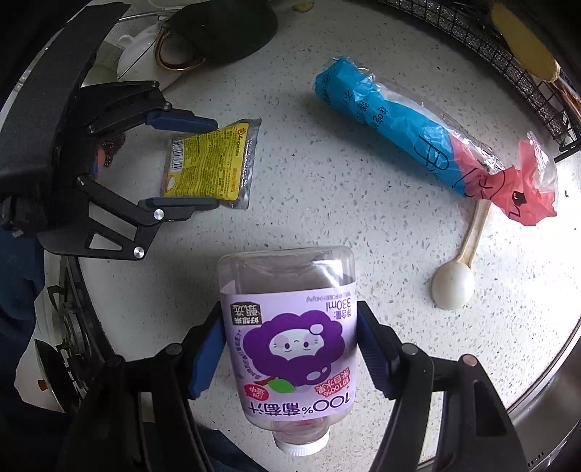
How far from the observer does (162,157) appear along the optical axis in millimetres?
171

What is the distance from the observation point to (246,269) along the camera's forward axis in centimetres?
9.3

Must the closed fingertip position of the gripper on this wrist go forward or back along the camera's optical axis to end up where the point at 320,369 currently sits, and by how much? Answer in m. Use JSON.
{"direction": "back", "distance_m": 0.039}

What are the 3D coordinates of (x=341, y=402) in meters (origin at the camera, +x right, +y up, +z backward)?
(0.025, -0.081, -0.092)

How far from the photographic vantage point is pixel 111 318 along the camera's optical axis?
0.662 feet

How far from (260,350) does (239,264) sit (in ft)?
0.128

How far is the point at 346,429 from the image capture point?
0.406 ft

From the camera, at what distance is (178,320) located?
0.159m

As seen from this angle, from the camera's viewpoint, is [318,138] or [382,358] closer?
[382,358]

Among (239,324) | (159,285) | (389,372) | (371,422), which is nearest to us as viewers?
(389,372)

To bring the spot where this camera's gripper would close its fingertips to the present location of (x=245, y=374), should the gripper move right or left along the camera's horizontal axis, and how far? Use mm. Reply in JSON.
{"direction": "left", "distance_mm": 24}

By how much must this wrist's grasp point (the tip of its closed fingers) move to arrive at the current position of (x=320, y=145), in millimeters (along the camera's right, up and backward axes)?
(16, 103, -3)

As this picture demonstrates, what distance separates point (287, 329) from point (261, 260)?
0.103ft

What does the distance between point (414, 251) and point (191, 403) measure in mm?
239

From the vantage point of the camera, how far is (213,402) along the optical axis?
0.153 metres

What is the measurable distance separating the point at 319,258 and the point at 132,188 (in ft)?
0.692

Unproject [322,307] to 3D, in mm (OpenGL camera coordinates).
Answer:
(12, -25, -88)

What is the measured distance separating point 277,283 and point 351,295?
0.107 ft

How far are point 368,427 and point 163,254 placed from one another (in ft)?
0.707

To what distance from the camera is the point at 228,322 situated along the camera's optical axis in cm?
9.0

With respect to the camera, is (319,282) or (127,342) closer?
(319,282)

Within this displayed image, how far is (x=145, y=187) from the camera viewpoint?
175 mm

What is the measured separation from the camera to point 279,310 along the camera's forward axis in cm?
8.7

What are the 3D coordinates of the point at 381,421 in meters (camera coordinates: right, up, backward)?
(0.065, -0.129, -0.116)

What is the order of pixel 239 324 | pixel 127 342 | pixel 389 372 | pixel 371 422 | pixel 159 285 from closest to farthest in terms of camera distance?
pixel 389 372, pixel 239 324, pixel 371 422, pixel 159 285, pixel 127 342

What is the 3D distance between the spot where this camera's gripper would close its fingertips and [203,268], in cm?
7.5

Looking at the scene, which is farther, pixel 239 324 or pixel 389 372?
pixel 239 324
